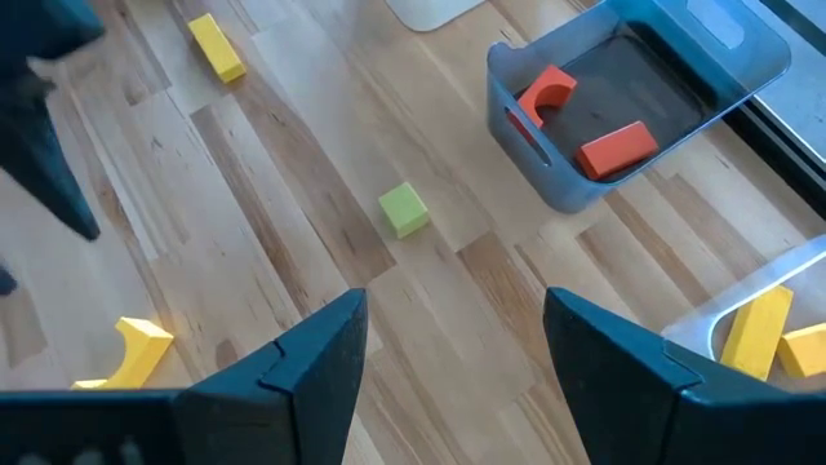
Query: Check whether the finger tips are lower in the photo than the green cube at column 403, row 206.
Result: yes
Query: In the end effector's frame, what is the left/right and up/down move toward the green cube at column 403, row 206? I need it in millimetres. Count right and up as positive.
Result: [-26, -41]
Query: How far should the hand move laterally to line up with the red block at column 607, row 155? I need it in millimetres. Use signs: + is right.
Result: +148
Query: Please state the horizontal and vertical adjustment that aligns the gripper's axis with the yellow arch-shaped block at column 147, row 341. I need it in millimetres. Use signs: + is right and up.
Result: [-213, -126]
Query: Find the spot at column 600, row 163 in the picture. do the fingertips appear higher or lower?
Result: lower
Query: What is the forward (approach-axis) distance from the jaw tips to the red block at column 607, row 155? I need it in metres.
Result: 0.264
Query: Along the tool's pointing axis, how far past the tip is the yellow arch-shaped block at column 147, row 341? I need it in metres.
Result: 0.161
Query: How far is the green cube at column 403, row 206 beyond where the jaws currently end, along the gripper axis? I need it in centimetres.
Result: 22.4
